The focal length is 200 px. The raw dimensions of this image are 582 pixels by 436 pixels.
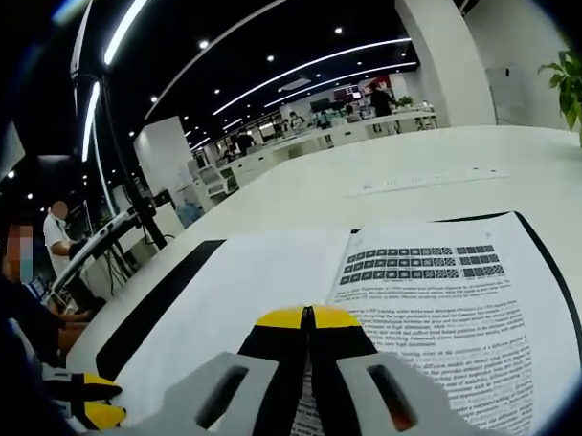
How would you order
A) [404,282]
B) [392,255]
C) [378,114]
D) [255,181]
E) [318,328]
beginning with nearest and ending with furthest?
[318,328], [404,282], [392,255], [255,181], [378,114]

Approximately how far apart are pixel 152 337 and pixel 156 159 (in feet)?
15.48

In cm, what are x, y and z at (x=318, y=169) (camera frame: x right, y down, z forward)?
(7.6, -13.6, 55.3)

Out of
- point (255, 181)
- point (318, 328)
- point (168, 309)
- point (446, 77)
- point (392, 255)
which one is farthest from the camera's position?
point (446, 77)

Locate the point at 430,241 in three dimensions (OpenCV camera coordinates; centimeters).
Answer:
(11.3, 1.9, 13.6)

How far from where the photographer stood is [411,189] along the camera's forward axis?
0.824 ft

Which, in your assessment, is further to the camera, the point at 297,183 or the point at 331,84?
the point at 331,84

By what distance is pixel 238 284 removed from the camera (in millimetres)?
198

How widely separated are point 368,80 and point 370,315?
6.91m

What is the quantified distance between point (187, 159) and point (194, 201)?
1243 millimetres

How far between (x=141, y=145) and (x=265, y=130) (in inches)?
139.66

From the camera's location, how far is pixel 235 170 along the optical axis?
2.73 meters

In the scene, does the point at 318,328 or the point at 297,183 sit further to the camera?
the point at 297,183

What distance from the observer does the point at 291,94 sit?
208.04 inches

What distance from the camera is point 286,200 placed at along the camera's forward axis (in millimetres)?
404

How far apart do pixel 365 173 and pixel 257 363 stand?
0.39 metres

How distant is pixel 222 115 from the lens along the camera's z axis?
5387 millimetres

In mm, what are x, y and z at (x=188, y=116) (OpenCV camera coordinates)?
(-2895, -2815, 4579)

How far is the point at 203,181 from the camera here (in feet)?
10.31

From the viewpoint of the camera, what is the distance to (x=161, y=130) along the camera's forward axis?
3675mm

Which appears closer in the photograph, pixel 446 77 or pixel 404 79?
pixel 446 77

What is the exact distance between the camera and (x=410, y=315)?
0.304 ft

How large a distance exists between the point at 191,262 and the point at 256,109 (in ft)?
20.31
